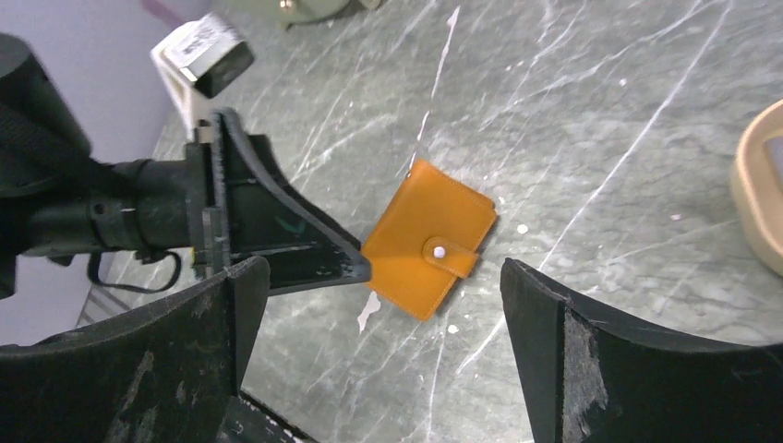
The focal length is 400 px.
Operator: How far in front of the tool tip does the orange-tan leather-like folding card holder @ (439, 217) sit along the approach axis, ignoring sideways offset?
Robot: ~11.6 cm.
